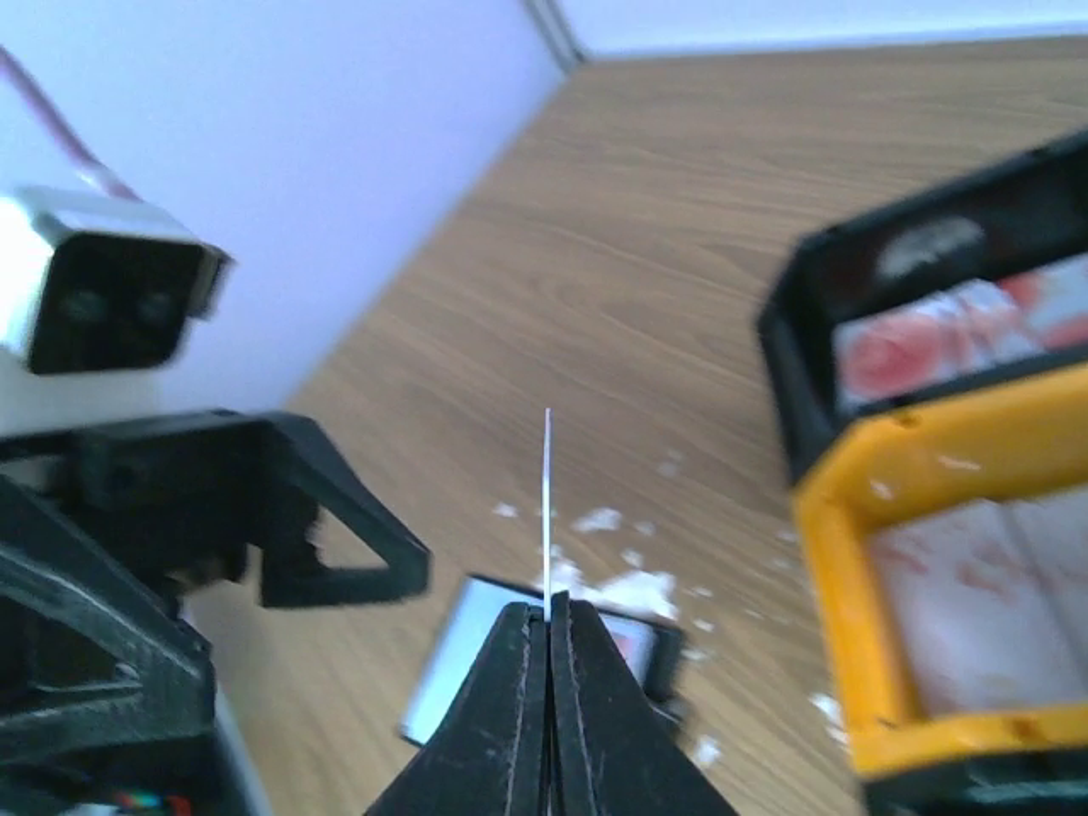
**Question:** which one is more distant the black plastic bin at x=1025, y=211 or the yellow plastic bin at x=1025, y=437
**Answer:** the black plastic bin

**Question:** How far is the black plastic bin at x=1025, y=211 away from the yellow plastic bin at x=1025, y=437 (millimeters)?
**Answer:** 130 mm

